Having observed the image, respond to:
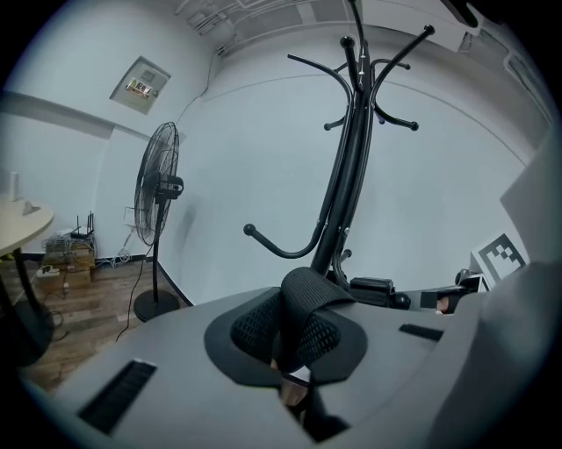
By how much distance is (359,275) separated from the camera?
0.543m

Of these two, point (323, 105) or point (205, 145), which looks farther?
point (205, 145)

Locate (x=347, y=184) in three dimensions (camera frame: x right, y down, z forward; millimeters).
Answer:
(104, -60, 189)

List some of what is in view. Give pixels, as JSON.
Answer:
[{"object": "black strap", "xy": [306, 295]}]

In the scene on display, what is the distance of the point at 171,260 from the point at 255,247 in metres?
1.105

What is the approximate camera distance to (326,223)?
202 mm

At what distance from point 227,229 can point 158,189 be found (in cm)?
52.9

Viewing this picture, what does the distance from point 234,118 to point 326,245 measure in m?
1.248

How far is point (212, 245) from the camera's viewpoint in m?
0.891

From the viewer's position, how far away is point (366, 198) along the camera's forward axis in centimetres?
55.3

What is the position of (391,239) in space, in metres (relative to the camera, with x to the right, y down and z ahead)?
(0.505, 0.077, 0.502)

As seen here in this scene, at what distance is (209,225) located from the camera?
0.915m

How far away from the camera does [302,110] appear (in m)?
0.695

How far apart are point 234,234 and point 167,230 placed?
1016 millimetres

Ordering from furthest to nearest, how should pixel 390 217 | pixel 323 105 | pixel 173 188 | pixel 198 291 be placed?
pixel 198 291
pixel 173 188
pixel 323 105
pixel 390 217

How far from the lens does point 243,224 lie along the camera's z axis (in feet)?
2.602

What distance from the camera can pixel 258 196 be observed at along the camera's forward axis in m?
0.764

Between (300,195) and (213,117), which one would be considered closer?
(300,195)
